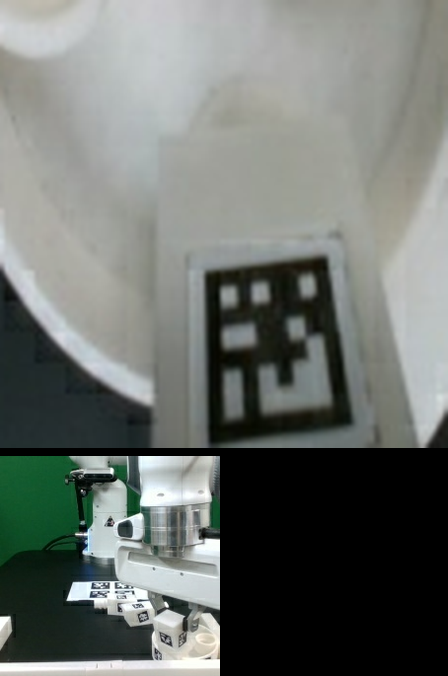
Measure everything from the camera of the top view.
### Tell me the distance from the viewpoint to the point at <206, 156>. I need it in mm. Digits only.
96

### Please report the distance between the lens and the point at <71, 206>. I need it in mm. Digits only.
134

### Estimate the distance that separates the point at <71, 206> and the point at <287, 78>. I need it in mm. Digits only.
50

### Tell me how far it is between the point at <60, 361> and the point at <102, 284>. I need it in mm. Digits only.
31

